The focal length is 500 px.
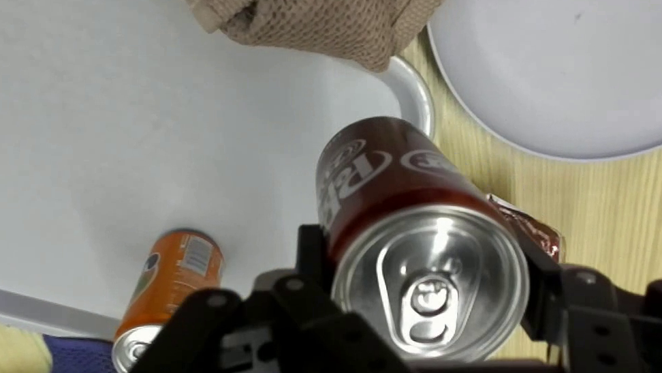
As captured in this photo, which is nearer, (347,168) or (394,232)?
(394,232)

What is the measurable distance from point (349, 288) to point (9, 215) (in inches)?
12.76

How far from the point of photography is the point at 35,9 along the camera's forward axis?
0.297 m

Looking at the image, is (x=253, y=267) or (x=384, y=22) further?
(x=253, y=267)

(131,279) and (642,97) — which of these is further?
(131,279)

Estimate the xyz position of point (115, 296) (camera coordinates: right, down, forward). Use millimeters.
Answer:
(-176, 89, 398)

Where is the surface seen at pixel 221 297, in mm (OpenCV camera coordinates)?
(-26, 26, 115)

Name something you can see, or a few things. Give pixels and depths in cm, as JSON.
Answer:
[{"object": "tilted Dr Pepper can", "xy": [421, 237], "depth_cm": 13.7}]

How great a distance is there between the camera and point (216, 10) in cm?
24.7

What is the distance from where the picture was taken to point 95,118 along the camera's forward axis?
1.084ft

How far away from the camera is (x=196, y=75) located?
323mm

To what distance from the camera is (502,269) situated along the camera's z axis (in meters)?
0.139

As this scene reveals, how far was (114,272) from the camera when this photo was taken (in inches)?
15.25

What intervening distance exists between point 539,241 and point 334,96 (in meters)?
0.168

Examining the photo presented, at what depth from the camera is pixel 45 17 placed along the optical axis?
299 mm

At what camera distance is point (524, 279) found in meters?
0.138

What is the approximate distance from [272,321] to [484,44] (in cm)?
27.1

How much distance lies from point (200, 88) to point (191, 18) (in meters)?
0.044
